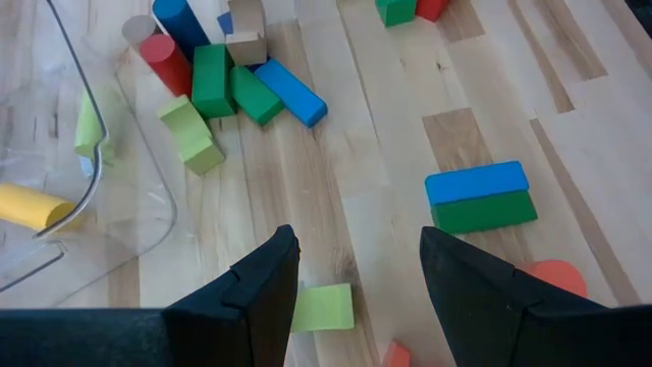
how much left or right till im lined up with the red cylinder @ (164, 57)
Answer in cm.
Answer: 14.5 cm to the left
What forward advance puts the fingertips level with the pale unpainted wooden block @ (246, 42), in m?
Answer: 0.216 m
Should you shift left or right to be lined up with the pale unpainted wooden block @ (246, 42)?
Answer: left
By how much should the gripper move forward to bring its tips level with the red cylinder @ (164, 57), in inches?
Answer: 7.5 in
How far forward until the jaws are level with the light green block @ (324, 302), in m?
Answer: 0.098 m
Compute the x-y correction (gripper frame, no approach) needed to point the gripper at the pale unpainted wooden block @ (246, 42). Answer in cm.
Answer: 8.4 cm to the left / 7.6 cm up
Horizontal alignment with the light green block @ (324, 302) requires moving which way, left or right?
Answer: left
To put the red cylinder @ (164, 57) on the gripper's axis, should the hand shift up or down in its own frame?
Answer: up
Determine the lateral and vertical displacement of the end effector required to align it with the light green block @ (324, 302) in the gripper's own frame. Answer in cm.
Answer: 1.4 cm to the left / 10.3 cm down
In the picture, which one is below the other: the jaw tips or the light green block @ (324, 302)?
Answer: the light green block @ (324, 302)
